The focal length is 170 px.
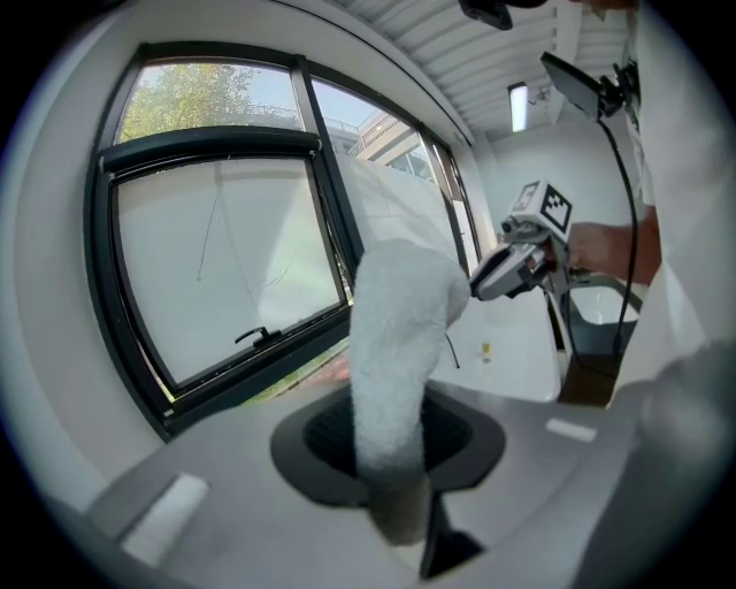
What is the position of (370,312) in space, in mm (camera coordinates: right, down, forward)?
(-1, 10, 83)

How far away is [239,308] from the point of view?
51.2 centimetres

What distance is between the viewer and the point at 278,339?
0.56 meters

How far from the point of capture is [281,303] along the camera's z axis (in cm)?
62.0

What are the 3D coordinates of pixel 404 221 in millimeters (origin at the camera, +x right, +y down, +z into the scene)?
(218, -481, 1134)

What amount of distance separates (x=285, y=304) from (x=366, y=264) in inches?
24.97

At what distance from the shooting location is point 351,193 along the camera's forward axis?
838mm

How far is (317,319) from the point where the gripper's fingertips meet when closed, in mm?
628

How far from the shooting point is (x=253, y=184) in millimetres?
528

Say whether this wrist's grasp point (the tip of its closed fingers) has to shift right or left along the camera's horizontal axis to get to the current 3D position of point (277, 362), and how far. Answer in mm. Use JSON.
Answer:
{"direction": "left", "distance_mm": 300}

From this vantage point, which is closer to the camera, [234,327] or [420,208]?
[234,327]

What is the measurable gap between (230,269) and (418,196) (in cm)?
136.7

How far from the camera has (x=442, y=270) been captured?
0.09 meters

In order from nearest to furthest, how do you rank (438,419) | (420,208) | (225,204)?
(438,419) → (225,204) → (420,208)

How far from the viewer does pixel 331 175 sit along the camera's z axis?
67.7 centimetres

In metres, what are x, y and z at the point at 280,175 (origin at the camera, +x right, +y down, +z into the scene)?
(-0.384, -0.484, 0.596)

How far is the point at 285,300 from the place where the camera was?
63.2cm

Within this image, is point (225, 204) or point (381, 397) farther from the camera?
point (225, 204)

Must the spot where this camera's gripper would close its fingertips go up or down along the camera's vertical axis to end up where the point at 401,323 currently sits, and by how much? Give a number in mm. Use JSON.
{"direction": "up", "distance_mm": 39}

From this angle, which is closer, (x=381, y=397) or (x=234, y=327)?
(x=381, y=397)

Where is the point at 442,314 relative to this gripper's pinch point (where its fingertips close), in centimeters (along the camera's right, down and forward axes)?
(2.8, -4.1, -2.4)

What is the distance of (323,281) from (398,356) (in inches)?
28.26

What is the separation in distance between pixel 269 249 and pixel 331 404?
668mm

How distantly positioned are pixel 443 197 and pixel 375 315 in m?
2.03

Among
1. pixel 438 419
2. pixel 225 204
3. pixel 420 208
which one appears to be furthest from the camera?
pixel 420 208

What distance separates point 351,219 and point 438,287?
727 millimetres

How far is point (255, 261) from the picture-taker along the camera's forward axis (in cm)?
55.3
